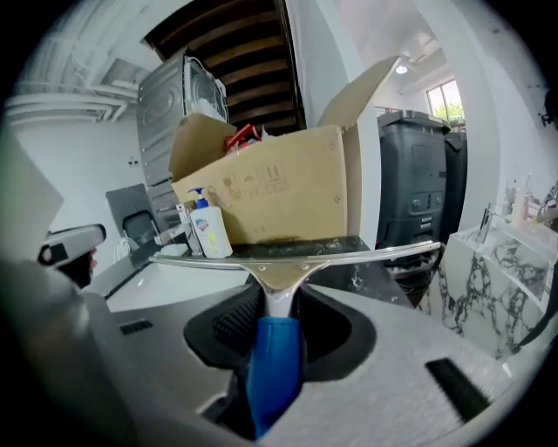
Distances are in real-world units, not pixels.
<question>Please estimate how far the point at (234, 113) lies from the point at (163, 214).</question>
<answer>68.5 inches</answer>
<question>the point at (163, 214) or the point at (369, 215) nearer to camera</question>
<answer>the point at (369, 215)</answer>
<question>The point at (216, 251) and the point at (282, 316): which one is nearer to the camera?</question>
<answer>the point at (282, 316)</answer>
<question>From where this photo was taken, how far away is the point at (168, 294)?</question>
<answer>8.9 inches</answer>
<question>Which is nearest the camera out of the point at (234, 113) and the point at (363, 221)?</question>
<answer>the point at (363, 221)</answer>
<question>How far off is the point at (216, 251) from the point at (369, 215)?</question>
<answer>24.3 inches</answer>
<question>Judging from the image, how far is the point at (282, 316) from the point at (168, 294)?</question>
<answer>12.5 inches</answer>
